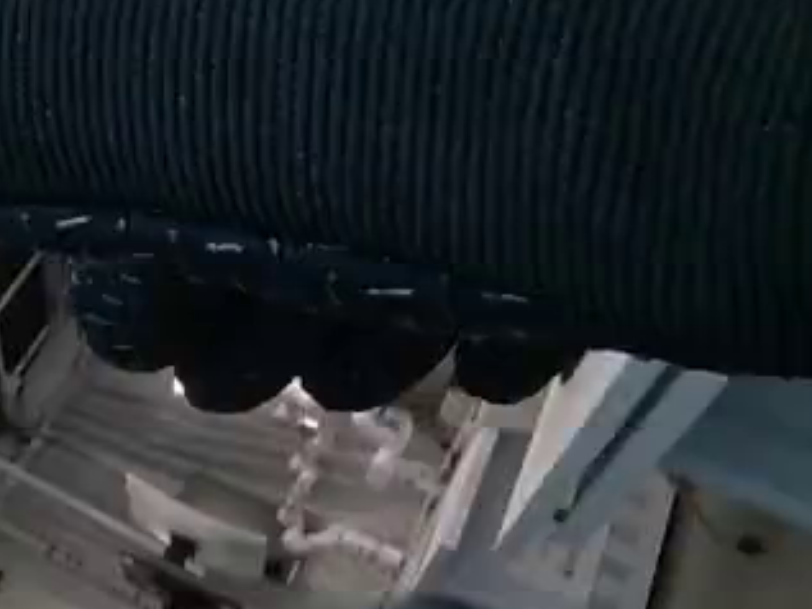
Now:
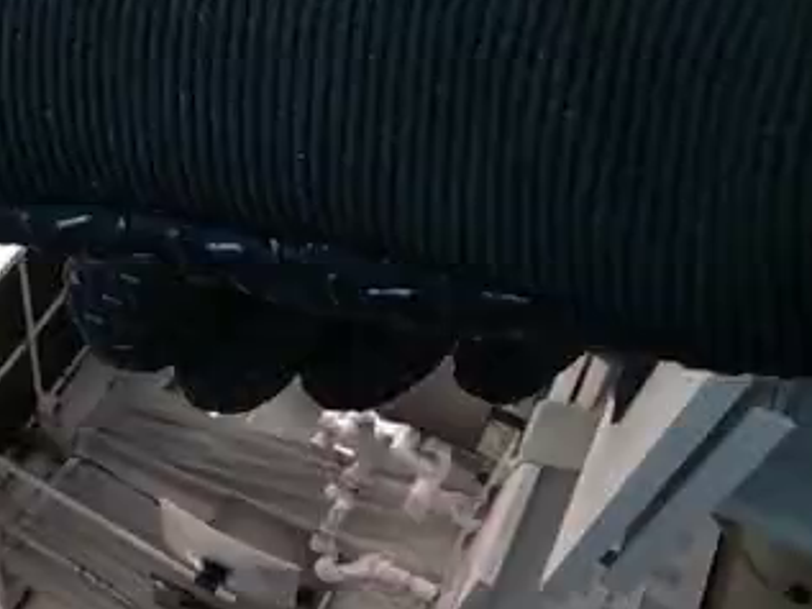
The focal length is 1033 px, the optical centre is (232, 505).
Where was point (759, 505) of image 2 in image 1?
[710, 461]
